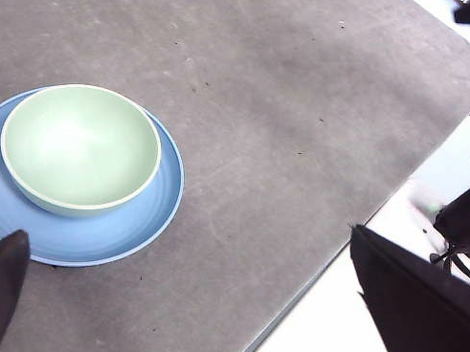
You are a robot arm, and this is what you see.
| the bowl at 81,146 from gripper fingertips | 35.0 cm. |
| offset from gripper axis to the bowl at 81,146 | Left by 11.6 cm, down by 9.8 cm. |
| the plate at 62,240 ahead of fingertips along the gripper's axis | 21.8 cm. |
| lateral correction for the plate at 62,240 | Left by 11.3 cm. |
